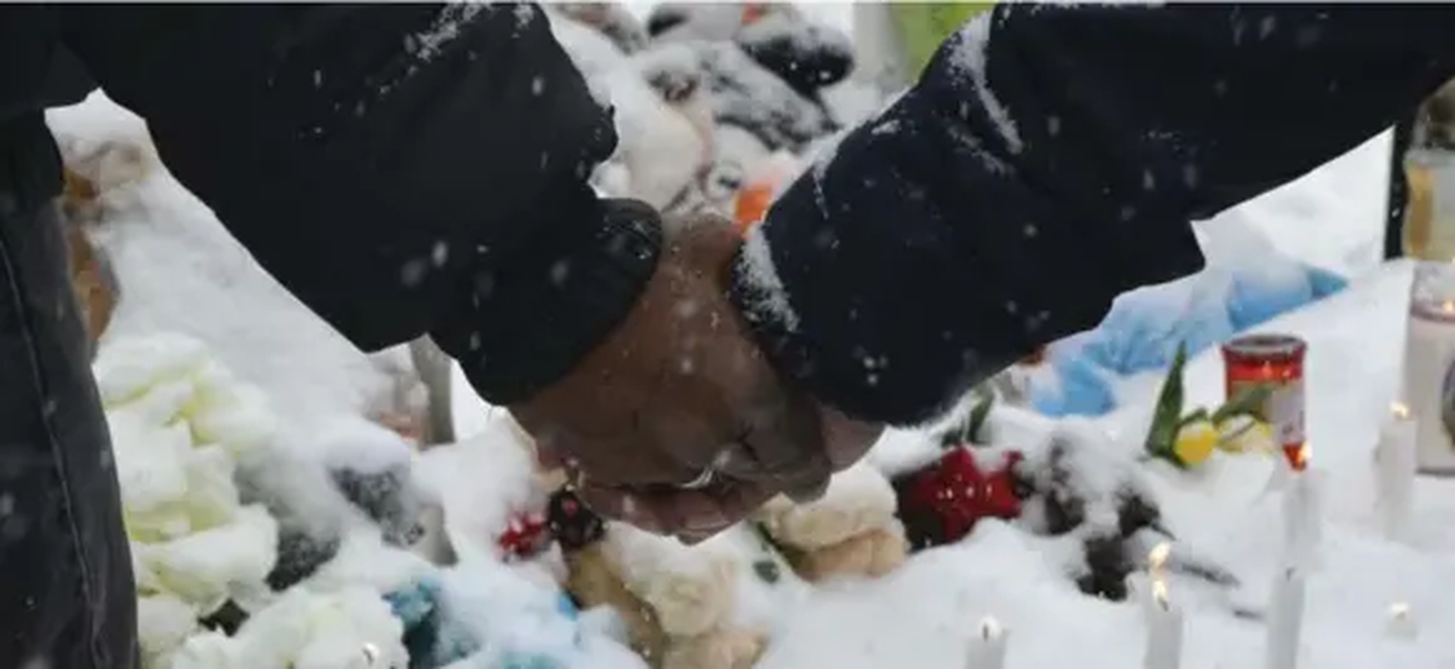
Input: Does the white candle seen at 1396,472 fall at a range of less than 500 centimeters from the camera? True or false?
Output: true
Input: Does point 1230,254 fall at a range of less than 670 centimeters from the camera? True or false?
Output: true
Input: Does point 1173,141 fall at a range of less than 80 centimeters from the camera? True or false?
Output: false
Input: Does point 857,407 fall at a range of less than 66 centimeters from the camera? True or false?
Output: false
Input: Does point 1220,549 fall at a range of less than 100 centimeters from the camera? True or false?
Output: false
